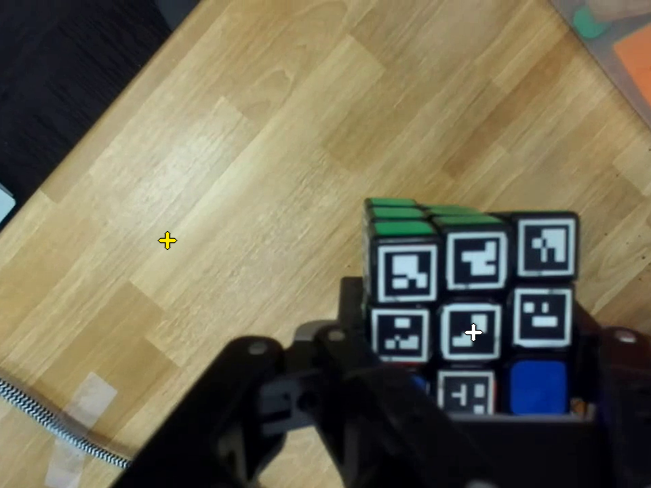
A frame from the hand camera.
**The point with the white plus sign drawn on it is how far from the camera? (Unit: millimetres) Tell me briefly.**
Roughly 133mm.

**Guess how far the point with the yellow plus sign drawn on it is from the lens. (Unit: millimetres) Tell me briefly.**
Estimated at 269mm.

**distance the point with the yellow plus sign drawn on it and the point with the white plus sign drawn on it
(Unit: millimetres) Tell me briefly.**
Around 185mm, point to point.

